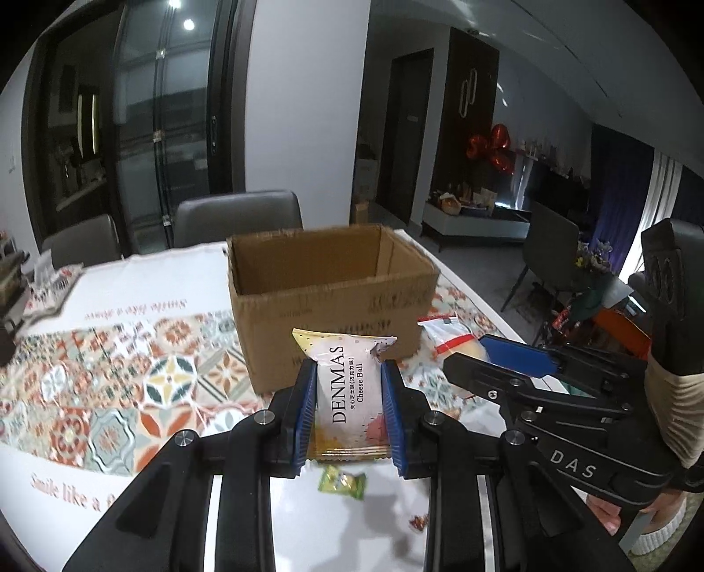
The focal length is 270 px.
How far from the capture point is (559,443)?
6.7cm

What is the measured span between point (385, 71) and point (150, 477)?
4.02 m

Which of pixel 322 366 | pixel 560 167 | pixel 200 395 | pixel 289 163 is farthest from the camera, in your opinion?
pixel 560 167

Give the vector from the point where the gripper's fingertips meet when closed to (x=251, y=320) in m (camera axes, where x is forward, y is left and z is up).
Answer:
(0.110, 0.090, 0.015)

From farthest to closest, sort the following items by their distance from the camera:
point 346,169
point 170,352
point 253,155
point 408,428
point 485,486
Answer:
point 346,169 > point 253,155 > point 170,352 > point 485,486 > point 408,428

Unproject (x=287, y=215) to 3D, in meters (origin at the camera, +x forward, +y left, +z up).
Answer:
(0.727, 0.175, 0.236)

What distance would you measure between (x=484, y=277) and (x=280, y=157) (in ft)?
6.09

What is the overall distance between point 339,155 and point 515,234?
7.708 ft

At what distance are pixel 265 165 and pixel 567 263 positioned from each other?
1.69 m

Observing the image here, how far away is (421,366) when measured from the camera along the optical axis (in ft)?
1.25

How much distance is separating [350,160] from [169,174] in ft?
3.38

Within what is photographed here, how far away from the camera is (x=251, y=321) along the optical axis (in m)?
0.24

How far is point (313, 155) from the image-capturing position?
1.28 meters

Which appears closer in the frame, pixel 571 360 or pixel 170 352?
pixel 571 360

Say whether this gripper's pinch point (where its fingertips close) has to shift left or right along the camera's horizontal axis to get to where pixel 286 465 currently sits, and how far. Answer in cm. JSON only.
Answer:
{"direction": "left", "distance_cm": 1.8}

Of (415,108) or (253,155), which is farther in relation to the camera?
(415,108)

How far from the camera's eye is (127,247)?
4.047 ft

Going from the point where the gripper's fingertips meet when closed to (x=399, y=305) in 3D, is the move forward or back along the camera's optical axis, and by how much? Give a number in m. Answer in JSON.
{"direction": "forward", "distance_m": 0.174}

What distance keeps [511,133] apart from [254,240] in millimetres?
3256

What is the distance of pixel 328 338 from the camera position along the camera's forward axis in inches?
4.98

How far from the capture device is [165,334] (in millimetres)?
378

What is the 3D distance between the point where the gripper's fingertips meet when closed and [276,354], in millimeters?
168

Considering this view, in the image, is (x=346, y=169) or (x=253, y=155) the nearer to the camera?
(x=253, y=155)

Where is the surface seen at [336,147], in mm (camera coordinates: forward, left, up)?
(1290, 65, 814)

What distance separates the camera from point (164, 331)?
0.38m

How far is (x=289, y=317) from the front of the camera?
25.6 centimetres

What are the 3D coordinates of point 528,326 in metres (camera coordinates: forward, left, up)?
(1.619, -1.283, -0.192)
